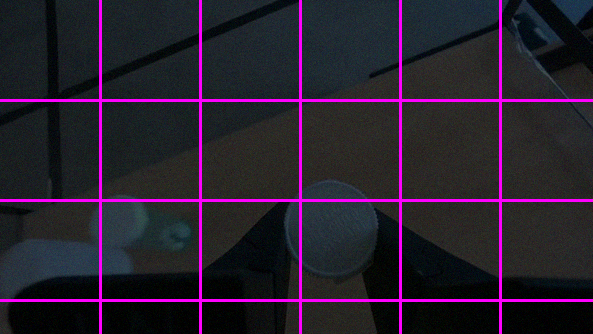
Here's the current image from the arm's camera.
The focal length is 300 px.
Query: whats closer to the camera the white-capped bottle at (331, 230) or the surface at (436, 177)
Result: Closer: the white-capped bottle at (331, 230)
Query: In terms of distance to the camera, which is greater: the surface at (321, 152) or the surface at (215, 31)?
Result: That would be the surface at (215, 31).
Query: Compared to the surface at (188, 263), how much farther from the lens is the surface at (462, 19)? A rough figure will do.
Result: It's 1.20 metres farther away.
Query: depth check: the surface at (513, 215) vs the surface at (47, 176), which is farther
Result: The surface at (47, 176).
